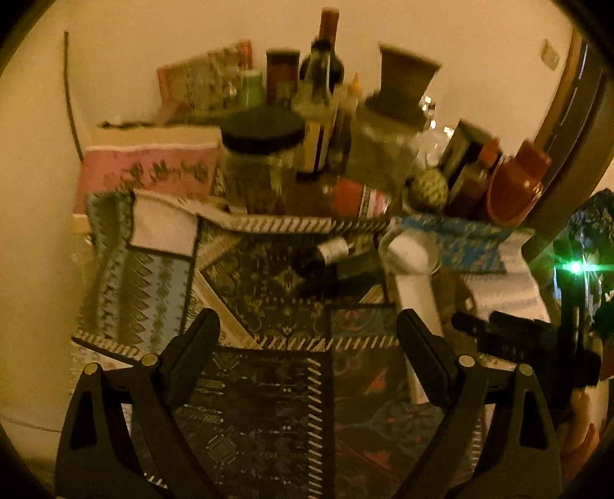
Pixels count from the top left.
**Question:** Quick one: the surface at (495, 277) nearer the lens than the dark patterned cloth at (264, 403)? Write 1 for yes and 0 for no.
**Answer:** 0

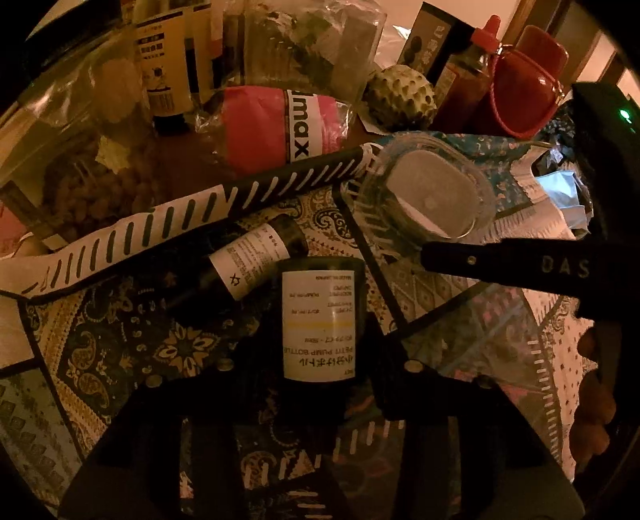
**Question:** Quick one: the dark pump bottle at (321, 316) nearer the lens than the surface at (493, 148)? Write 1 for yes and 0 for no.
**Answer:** 1

